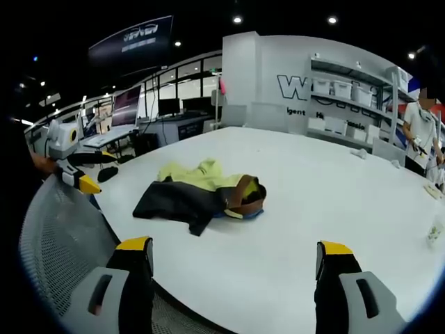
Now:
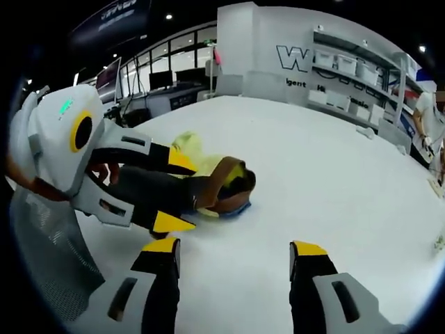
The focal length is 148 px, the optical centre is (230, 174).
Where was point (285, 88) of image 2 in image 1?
[286, 117]
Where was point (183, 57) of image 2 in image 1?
[190, 84]
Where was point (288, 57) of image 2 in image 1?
[288, 86]
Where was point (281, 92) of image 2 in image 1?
[282, 123]
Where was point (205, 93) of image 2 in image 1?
[211, 122]
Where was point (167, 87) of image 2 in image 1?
[174, 114]
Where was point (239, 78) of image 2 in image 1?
[243, 109]
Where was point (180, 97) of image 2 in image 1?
[187, 125]
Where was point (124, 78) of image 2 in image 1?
hidden
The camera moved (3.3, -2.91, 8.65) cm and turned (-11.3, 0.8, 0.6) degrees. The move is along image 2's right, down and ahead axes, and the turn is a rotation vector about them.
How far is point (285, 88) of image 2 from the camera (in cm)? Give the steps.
In image 1: (286, 117)
Lens distortion: too large to triangulate
Depth ≈ 131.3 cm
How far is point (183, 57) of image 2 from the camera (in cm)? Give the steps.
In image 1: (190, 84)
Lens distortion: too large to triangulate
Depth ≈ 293.1 cm
